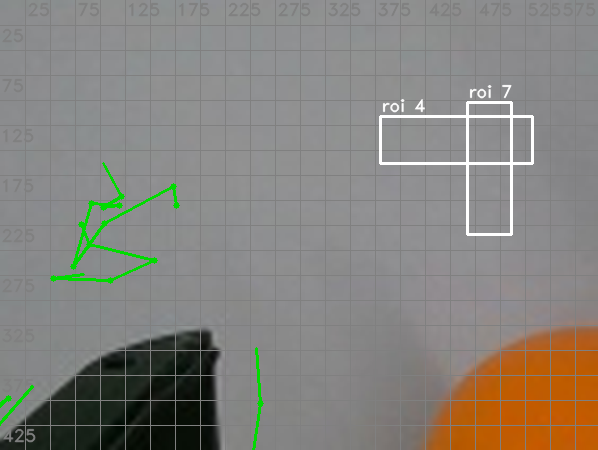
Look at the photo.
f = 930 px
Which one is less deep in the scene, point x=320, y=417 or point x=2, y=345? Point x=320, y=417.
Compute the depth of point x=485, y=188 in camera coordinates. About 0.15 meters.
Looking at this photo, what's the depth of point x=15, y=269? About 0.17 meters.
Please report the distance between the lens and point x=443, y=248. About 0.15 meters.
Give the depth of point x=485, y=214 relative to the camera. About 0.15 meters.
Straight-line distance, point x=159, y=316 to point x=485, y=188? About 0.06 meters.
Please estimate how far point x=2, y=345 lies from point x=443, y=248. About 0.08 meters.
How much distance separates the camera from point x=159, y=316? About 0.16 meters.
